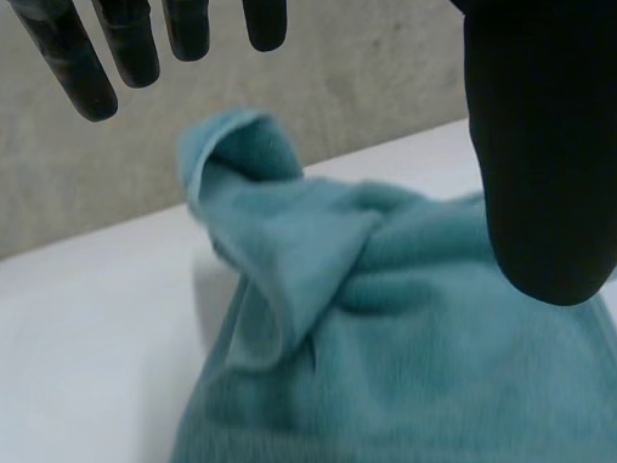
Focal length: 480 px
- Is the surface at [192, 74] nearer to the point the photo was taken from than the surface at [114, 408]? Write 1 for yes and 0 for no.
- 0
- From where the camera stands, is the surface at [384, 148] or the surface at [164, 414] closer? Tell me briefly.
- The surface at [164, 414], by the look of it.
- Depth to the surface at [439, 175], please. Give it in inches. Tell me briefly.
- 25.4 inches, roughly.
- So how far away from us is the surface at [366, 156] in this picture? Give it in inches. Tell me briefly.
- It's about 29.3 inches away.
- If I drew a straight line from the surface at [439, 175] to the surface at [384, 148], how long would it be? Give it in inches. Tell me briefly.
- It's about 5.4 inches.
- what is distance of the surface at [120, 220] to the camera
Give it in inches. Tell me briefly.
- 27.8 inches from the camera.
